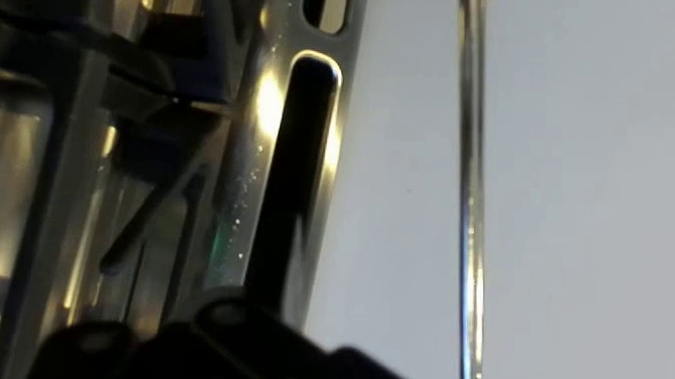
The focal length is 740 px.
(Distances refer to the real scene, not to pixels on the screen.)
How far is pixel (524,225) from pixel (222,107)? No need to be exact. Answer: ~16 centimeters
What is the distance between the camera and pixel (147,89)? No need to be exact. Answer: ~27 centimeters
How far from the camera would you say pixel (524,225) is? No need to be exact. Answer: ~35 centimeters
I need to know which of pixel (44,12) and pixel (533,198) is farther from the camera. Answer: pixel (533,198)
